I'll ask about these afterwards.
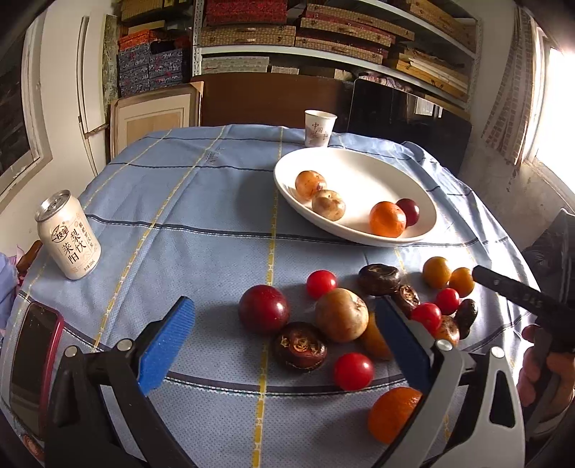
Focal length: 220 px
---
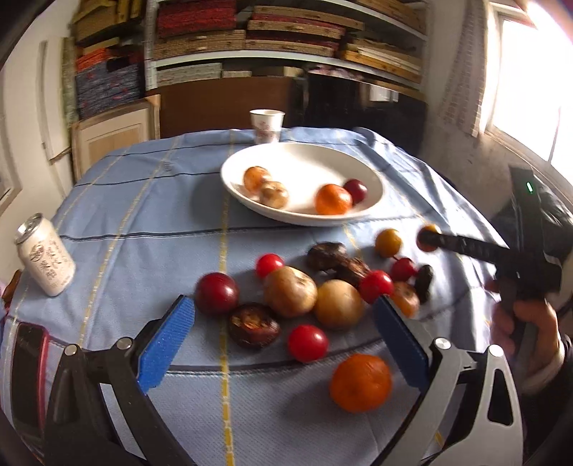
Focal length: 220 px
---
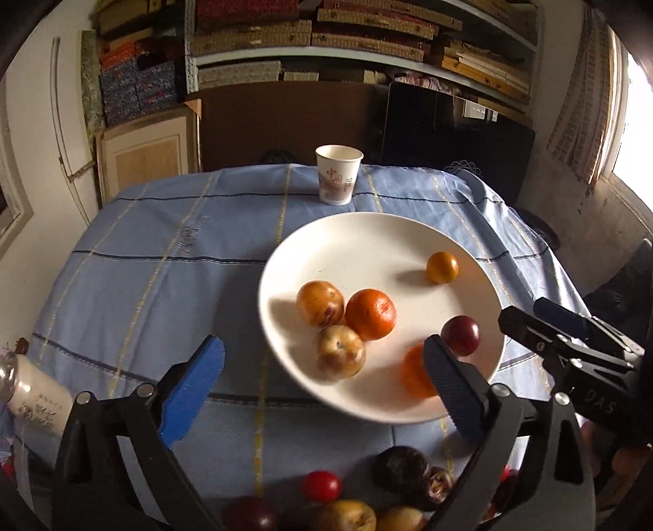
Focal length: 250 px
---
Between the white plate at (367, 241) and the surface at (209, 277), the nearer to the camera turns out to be the surface at (209, 277).
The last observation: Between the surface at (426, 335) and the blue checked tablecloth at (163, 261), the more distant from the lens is the blue checked tablecloth at (163, 261).
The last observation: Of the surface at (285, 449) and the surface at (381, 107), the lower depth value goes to the surface at (285, 449).
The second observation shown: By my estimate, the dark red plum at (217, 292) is 16.6 cm from the camera.
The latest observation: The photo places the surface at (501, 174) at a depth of 110.8 cm.
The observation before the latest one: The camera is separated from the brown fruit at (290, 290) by 16.8 cm.
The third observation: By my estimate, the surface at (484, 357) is 19.4 cm from the camera.
